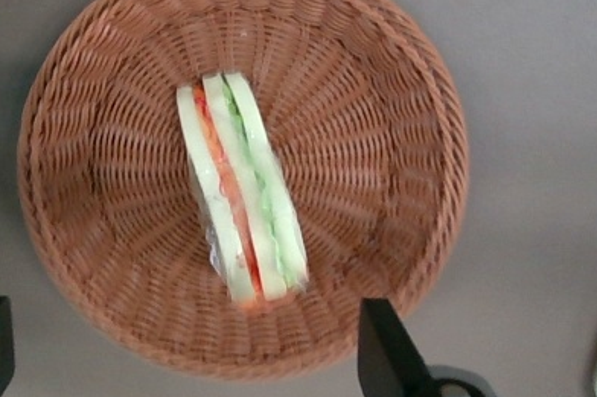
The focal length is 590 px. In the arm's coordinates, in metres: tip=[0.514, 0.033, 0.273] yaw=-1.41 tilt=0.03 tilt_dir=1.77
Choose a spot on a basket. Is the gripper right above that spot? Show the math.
Basket: at (72, 200)
Spot straight below the gripper: (222, 148)
Error right in the picture ≈ -0.109 m
Error up in the picture ≈ -0.047 m
Picture right, in the arm's axes = (cos(yaw), sin(yaw)) = (cos(-1.41), sin(-1.41)) = (0.160, -0.987)
Picture up, in the arm's axes = (-sin(yaw), cos(yaw)) = (0.987, 0.160)
Move = error right * picture right + error up * picture up = -0.109 * (0.160, -0.987) + (-0.047) * (0.987, 0.160) = (-0.064, 0.100) m
Target = tip + move = (0.514, 0.033) + (-0.064, 0.100) = (0.450, 0.133) m
Length of the move = sqrt((-0.064)^2 + 0.100^2) = 0.119 m
Lined up (within 0.02 m)? 0.119 >= 0.02, so no
